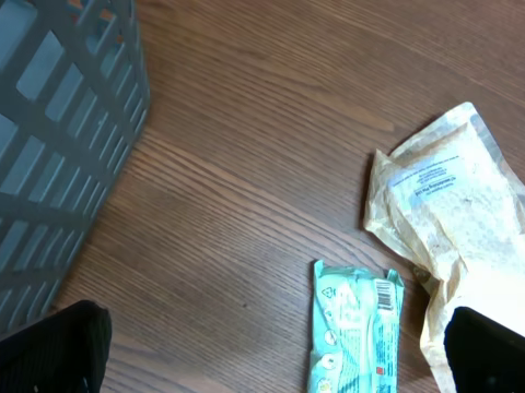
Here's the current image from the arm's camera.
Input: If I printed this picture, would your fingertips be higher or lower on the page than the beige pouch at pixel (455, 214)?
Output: Lower
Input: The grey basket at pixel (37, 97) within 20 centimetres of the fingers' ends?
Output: Yes
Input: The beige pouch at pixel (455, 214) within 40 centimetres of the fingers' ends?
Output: Yes
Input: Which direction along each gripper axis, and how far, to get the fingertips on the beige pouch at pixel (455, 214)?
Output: Right 15.0 centimetres, down 6.8 centimetres, forward 18.5 centimetres
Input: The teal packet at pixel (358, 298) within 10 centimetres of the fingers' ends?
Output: No
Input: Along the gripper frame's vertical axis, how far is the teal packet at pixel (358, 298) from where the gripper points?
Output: Down 13.4 centimetres
